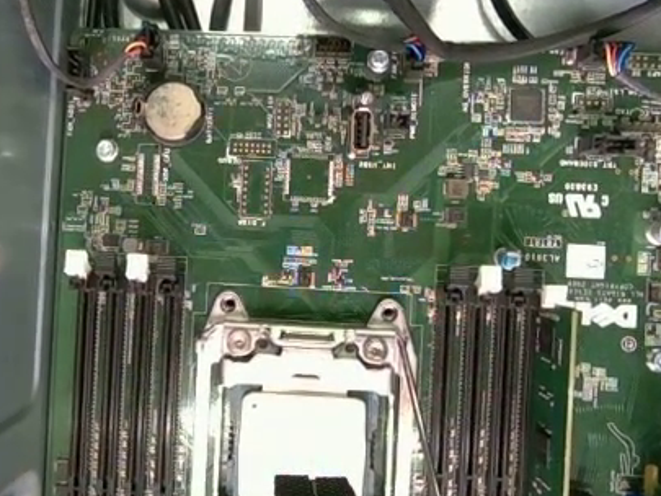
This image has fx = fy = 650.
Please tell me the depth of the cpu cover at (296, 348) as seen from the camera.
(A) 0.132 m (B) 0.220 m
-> B
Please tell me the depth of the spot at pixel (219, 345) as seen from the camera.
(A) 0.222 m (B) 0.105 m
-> A
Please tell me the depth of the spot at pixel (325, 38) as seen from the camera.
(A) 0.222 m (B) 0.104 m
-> A
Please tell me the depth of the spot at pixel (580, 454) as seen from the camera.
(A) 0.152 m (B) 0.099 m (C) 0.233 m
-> C
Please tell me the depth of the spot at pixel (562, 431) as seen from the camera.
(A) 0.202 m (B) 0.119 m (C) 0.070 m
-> A
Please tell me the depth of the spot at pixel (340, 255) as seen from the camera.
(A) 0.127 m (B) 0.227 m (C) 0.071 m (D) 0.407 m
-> B
